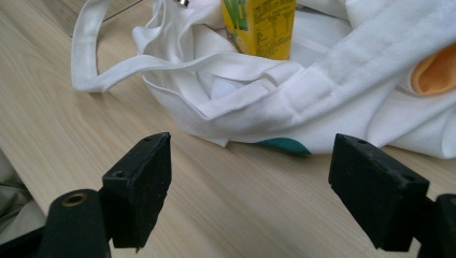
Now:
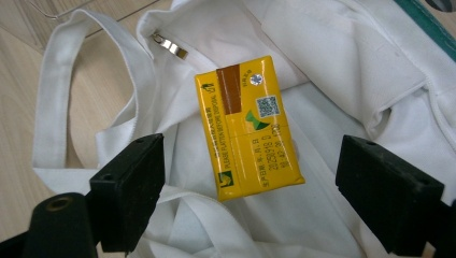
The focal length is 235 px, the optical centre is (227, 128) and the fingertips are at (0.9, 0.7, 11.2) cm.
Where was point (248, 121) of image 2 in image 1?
out of view
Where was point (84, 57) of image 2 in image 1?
[105, 34]
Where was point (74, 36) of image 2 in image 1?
[98, 12]
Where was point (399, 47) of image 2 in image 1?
out of view
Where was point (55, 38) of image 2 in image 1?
[83, 13]
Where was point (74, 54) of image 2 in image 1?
[98, 26]
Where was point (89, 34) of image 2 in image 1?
[107, 19]
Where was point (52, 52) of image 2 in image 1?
[81, 24]
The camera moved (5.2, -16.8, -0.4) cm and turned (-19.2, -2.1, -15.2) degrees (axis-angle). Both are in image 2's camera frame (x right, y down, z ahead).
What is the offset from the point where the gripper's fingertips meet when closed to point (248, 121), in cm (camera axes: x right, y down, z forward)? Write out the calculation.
Same point in image 1: out of view, so can't triangulate
Depth by eye ~ 11.0 cm
Right of the camera = (x - centre x) * depth / focal length = (248 - 227) * 11.0 / 235 = 1.0 cm
Down from the camera = (y - centre y) * depth / focal length = (121 - 128) * 11.0 / 235 = -0.3 cm
From the fingertips = (right, down, depth) - fingertips = (1.0, -0.3, 11.0) - (0.9, 0.7, 11.2) = (0.1, -1.0, -0.2) cm
Between the fingers? maybe
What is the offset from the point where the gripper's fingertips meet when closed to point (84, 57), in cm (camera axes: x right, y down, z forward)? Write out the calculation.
Same point in image 1: (105, 34)
Lens distortion: small
With the camera's turn undone = (105, 34) rotated by (19.2, 2.1, 15.2) degrees = (134, -111)
Shift in y = -111 - 57 = -168 px
Pixels from centre = -111 - 128 = -239 px
Depth = (focal length * move down - pixels from centre * move ahead) / shift = (235 * (-16.8) - (-239) * (-0.4)) / (-168) = (-3948 - 95.6) / (-168) = -4043.6 / (-168) = 24.1 cm
Right of the camera ~ -14.9 cm
Down from the camera ~ -7.4 cm
From the fingertips = (right, down, depth) - fingertips = (-14.9, -7.4, 24.1) - (0.9, 0.7, 11.2) = (-15.8, -8.1, 12.9) cm
Between the fingers? no
